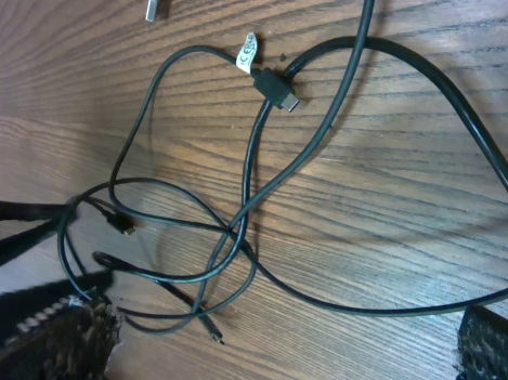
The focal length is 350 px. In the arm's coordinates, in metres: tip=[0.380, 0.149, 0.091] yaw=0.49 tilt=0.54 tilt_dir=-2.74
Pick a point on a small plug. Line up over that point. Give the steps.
Small plug: at (119, 220)
Going straight down, the gripper lands at: (395, 199)
Error right in the image ≈ -0.242 m
Error up in the image ≈ -0.073 m
Image right, in the arm's axes = (cos(yaw), sin(yaw)) = (cos(0.49), sin(0.49)) = (0.882, 0.471)
Image up, in the arm's axes = (-sin(yaw), cos(yaw)) = (-0.471, 0.882)
Move = error right × image right + error up × image up = -0.242 × (0.882, 0.471) + (-0.073) × (-0.471, 0.882) = (-0.179, -0.178) m
Target = tip + move = (0.380, 0.149) + (-0.179, -0.178) = (0.201, -0.029) m
Distance to move = √((-0.179)² + (-0.178)²) = 0.252 m
Lined up to begin with (within 0.02 m)? 0.252 ≥ 0.02, so no
